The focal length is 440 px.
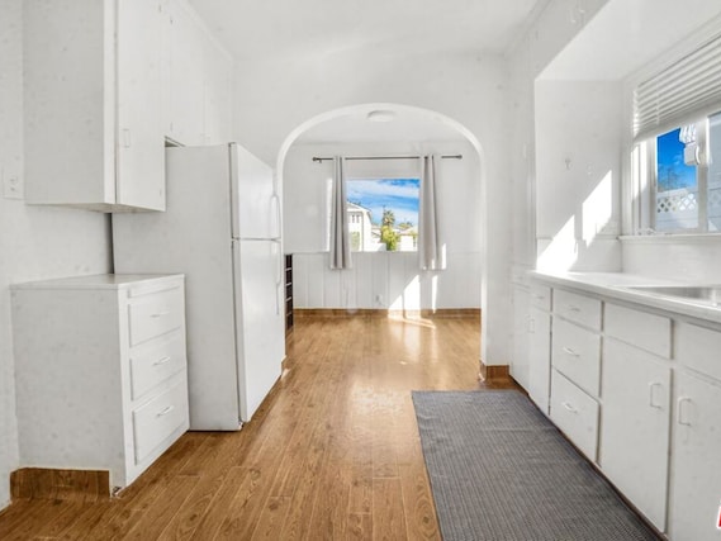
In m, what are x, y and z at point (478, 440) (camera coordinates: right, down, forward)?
(0.64, 0.92, 2.33)

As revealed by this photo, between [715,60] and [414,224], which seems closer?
[715,60]

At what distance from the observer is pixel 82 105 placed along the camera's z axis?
1.93 meters

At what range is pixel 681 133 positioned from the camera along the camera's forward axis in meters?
2.35

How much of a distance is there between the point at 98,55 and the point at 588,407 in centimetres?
267

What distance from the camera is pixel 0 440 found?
1821 mm

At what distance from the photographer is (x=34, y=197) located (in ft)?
6.35

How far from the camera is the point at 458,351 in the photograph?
4.31m

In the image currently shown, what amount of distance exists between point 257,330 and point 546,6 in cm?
267

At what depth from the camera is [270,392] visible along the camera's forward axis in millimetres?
3138

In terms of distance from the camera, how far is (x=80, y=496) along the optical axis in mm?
1879

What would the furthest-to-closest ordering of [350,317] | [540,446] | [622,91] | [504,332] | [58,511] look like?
[350,317] > [504,332] > [622,91] > [540,446] > [58,511]

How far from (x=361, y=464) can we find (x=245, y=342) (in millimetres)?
943

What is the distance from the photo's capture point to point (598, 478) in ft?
6.28

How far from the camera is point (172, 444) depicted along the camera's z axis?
2.36 m

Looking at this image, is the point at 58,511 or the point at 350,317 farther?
the point at 350,317

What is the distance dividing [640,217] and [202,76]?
3028 millimetres

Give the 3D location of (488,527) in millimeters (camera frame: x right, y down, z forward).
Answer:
(477, 958, 1608)

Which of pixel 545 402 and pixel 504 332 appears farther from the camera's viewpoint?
pixel 504 332

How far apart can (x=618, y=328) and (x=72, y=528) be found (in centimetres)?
224

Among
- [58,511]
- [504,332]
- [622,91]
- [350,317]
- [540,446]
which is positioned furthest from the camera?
[350,317]

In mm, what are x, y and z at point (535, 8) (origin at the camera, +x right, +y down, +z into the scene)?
(1108, -1660, 2726)

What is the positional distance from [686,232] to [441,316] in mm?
4196
